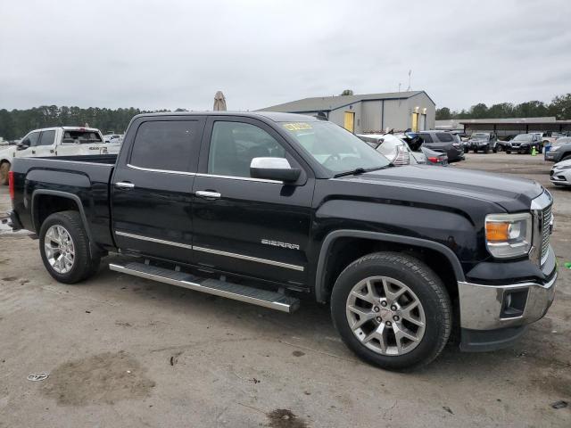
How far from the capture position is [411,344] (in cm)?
326

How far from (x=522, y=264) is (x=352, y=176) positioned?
133 cm

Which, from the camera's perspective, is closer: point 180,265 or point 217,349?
point 217,349

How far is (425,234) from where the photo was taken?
3.11 metres

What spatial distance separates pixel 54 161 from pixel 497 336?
4.64 meters

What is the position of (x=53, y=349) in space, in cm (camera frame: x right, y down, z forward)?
(-182, 107, 373)

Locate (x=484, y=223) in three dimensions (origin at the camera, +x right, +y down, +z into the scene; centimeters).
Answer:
(126, 6, 298)

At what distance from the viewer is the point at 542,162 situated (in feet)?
86.5

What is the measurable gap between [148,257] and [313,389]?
7.32 feet

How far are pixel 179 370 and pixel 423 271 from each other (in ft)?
6.08

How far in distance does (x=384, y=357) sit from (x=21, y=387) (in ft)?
8.15

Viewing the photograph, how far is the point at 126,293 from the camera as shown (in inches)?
197

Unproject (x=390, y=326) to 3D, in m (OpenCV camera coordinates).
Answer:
(0.74, 0.80, 3.34)

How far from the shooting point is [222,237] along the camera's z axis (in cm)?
399

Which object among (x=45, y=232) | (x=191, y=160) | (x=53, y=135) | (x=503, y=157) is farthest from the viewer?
(x=503, y=157)

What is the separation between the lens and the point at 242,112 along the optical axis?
413 centimetres

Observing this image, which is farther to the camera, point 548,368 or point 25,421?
point 548,368

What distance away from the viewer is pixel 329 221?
345cm

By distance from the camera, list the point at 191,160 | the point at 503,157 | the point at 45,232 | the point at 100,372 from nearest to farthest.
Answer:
the point at 100,372 < the point at 191,160 < the point at 45,232 < the point at 503,157

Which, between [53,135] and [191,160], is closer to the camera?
[191,160]

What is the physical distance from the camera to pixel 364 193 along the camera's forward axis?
3375 millimetres

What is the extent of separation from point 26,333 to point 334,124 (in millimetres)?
3405

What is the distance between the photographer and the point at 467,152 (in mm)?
40531
